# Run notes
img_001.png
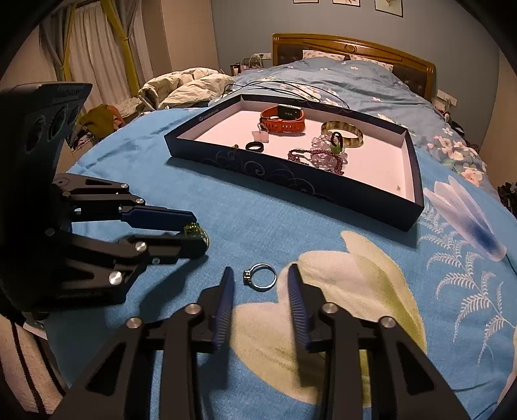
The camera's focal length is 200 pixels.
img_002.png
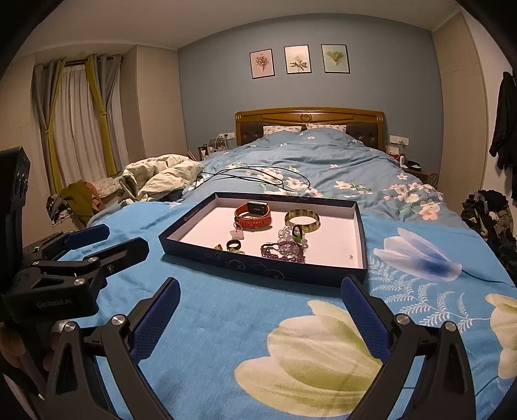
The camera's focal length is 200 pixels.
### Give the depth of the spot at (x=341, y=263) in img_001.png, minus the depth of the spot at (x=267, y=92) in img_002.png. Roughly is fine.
-193 cm

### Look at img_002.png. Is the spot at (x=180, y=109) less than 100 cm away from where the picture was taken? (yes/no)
No

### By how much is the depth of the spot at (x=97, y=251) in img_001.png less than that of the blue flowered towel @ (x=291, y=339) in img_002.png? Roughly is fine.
9 cm

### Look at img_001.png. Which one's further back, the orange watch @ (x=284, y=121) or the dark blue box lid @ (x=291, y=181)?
The orange watch

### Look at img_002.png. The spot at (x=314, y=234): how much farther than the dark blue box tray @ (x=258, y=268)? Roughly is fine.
7 cm

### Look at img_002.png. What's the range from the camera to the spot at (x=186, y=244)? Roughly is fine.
26 cm

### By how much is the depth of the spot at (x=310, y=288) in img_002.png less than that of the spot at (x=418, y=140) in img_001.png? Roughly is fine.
25 cm

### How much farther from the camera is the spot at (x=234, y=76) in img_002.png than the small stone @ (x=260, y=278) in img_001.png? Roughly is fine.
194 cm

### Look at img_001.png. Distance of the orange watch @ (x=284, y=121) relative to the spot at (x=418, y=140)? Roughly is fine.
57 cm

